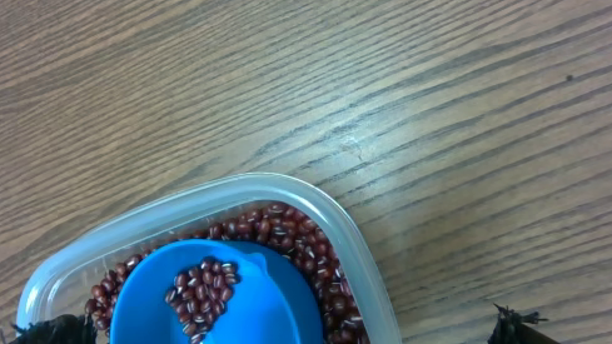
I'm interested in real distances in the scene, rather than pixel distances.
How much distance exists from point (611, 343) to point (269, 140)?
0.20m

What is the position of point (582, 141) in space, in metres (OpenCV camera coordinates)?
(0.132, -0.014, 0.198)

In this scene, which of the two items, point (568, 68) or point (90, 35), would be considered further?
point (90, 35)

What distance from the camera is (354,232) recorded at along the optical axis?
0.15 meters

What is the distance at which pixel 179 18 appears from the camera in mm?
240

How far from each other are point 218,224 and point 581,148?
0.18 m

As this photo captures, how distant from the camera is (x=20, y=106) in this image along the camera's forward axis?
0.858 ft

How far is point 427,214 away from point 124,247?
14.6 centimetres

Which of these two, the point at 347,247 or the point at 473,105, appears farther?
the point at 473,105

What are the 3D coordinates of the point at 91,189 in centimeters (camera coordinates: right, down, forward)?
(-13.4, 1.1, 25.0)

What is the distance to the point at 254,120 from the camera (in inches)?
9.05

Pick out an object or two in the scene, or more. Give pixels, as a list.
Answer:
- clear plastic tub (364, 257)

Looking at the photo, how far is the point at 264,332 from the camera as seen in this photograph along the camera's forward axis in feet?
0.63

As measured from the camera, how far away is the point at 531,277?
0.20 meters

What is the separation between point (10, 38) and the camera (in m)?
0.26

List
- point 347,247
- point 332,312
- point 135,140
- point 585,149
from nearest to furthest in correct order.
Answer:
point 347,247
point 332,312
point 585,149
point 135,140

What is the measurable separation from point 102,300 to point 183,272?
4.6cm

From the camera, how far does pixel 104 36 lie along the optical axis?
0.25m
